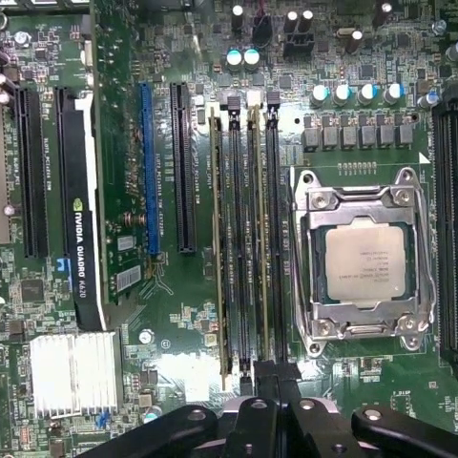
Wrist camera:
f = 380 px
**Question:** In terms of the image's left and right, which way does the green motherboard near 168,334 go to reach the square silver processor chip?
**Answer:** right

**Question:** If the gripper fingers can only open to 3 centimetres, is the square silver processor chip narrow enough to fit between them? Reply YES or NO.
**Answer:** NO

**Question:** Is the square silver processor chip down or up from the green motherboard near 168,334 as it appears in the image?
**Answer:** up

